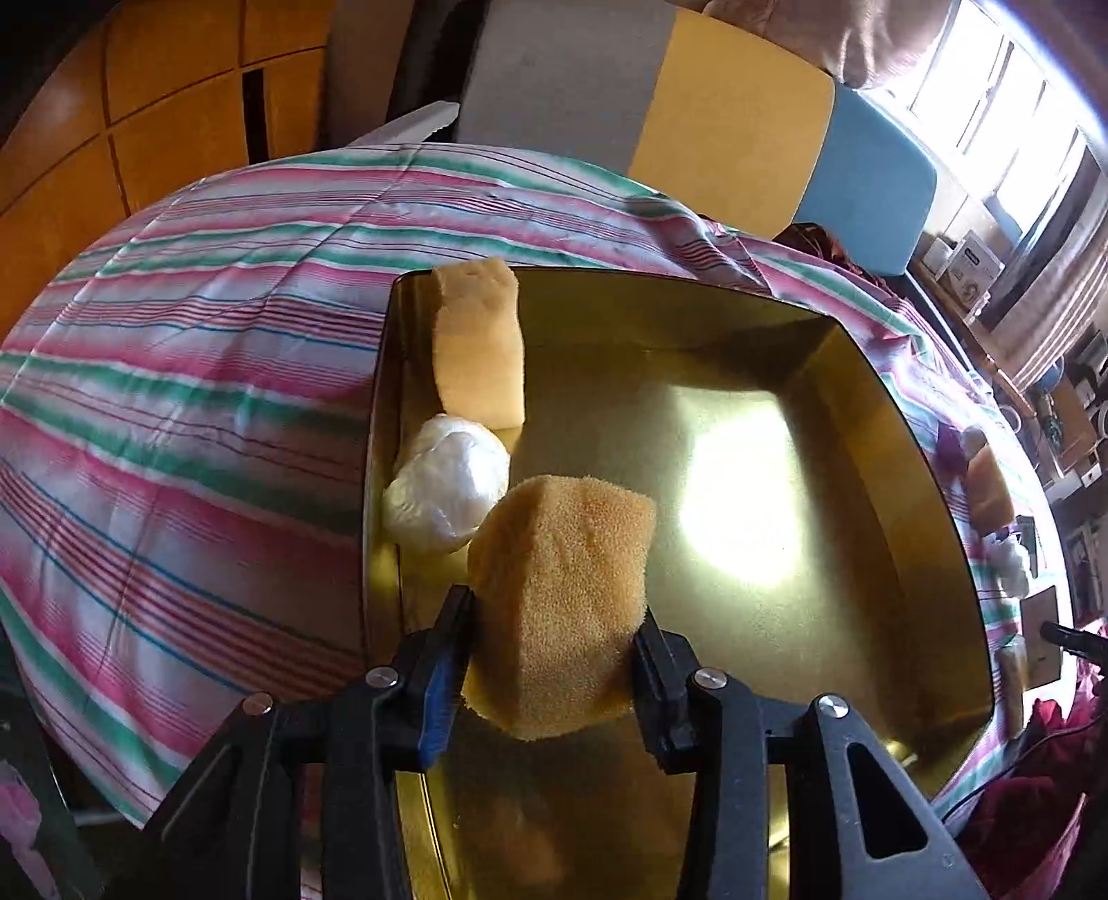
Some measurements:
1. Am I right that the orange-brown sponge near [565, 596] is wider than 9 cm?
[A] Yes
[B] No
[B] No
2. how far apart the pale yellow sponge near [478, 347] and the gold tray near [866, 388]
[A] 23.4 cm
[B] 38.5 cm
[A] 23.4 cm
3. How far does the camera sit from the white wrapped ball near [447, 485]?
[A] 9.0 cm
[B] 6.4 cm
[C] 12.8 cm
[C] 12.8 cm
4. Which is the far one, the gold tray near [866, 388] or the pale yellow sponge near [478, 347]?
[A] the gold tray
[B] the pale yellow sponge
[A] the gold tray
